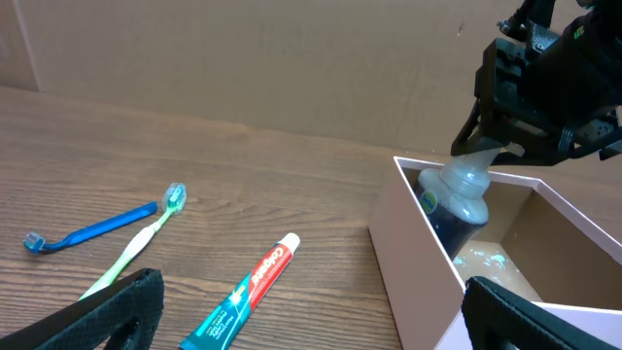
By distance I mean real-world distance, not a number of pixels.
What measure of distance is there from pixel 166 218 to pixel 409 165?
26.8cm

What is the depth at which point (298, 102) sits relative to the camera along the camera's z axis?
0.577 meters

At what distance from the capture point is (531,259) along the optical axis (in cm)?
35.7

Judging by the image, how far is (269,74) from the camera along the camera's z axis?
548 millimetres

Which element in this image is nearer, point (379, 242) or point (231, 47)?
point (379, 242)

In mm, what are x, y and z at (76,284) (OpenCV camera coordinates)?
(-197, 90, 260)

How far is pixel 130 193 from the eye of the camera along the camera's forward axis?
37.1 centimetres

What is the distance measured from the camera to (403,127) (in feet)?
2.010

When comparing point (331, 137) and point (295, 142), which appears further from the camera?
point (331, 137)

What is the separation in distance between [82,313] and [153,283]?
0.026 metres

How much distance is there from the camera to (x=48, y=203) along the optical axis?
13.11 inches

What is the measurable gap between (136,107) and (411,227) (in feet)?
1.742

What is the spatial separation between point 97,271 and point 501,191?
425mm

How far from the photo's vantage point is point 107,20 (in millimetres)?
493

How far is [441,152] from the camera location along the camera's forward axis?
25.37 inches

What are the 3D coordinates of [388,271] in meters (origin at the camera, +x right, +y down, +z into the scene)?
(0.075, 0.095, 0.314)

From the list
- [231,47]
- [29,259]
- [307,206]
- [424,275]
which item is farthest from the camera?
[231,47]

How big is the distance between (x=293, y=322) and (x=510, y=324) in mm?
224

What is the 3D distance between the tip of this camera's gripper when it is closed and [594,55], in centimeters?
20.4

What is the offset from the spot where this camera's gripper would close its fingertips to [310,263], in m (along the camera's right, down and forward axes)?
(-0.001, 0.058, 0.234)

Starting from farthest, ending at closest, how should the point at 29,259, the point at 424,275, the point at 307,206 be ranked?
the point at 307,206 → the point at 29,259 → the point at 424,275

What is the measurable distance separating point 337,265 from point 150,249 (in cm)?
18.8

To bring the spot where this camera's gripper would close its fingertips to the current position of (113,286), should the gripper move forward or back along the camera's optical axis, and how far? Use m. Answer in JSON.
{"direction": "back", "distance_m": 0.017}

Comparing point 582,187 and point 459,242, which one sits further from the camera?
point 582,187

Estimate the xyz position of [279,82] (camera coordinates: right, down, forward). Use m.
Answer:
(-0.058, -0.166, 0.556)

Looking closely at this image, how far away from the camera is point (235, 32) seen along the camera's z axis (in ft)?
1.670

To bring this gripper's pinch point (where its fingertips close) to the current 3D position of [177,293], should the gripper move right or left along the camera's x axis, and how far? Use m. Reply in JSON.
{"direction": "left", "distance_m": 0.116}
